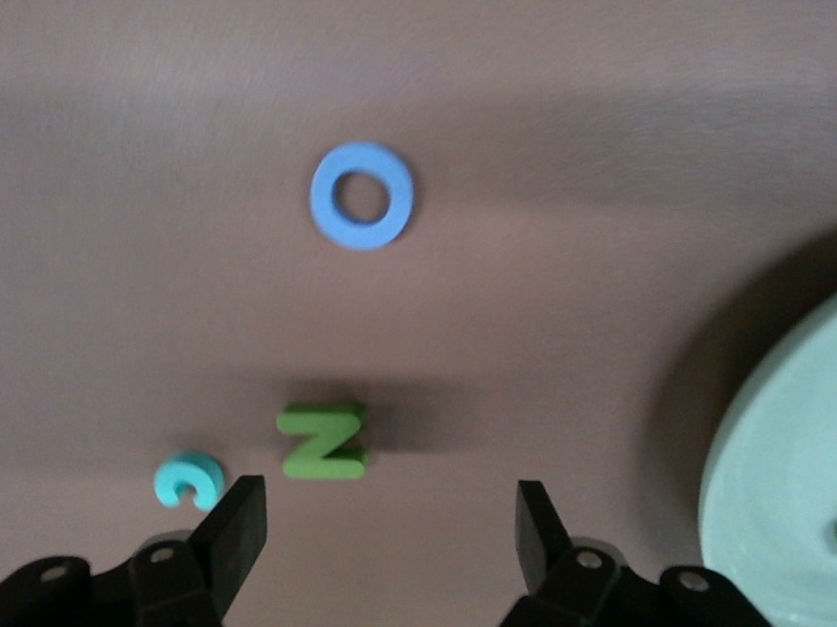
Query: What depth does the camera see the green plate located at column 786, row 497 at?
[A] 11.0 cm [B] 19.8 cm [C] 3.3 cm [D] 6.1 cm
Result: B
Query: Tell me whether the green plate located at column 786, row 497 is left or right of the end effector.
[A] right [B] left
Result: A
